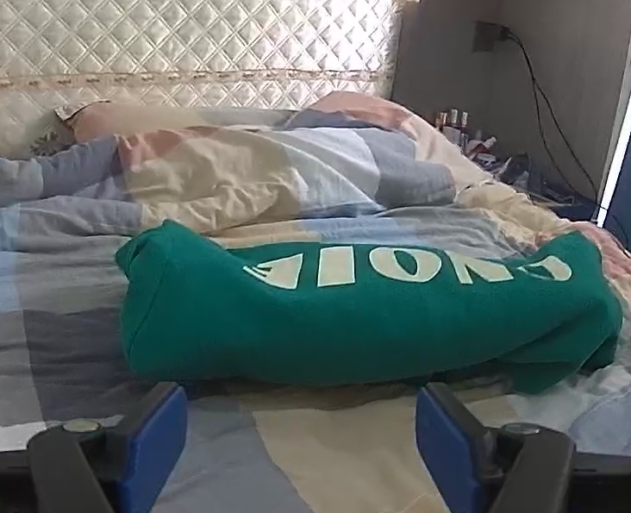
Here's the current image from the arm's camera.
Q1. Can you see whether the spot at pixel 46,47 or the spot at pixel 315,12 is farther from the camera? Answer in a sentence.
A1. The spot at pixel 315,12 is the more distant one.

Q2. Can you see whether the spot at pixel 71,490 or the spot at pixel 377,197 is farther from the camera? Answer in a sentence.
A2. The spot at pixel 377,197 is the more distant one.

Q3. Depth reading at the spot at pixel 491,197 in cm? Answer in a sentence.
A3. Its depth is about 113.5 centimeters.

